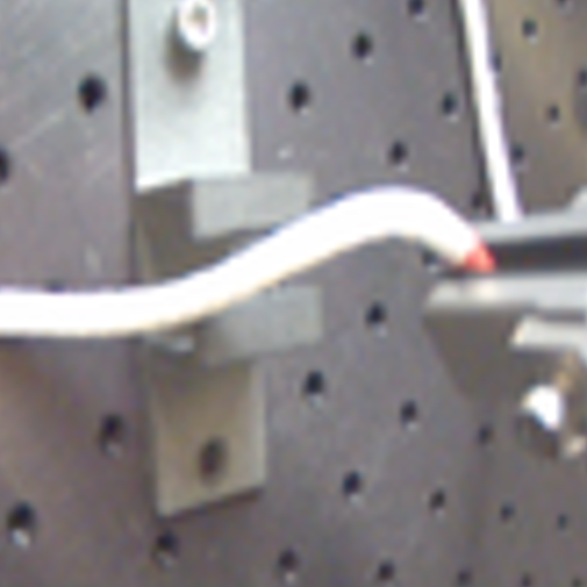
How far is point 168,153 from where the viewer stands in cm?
15.8

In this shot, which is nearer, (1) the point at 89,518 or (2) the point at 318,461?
(1) the point at 89,518

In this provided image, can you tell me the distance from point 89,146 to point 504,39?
141 mm

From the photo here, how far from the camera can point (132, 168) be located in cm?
15.5

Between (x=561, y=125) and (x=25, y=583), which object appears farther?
(x=561, y=125)

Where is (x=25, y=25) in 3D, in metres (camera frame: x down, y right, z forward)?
(-0.041, -0.054, 0.142)

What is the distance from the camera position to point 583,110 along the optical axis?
0.26 meters

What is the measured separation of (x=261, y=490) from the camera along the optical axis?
17.7 cm

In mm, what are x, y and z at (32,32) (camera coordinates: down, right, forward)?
(-40, -53, 143)

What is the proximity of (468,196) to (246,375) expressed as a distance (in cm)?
8.7

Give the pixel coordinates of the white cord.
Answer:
[89,304]

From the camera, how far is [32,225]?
0.472 feet

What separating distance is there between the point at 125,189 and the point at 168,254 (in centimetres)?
1.4

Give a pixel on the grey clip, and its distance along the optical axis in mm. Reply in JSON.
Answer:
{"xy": [254, 325], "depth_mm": 142}

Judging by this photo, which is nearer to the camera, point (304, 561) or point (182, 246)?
point (182, 246)

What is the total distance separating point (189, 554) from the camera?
0.542ft

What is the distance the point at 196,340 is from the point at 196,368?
26mm

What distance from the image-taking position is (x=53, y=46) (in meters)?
0.15

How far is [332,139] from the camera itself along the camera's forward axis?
189mm
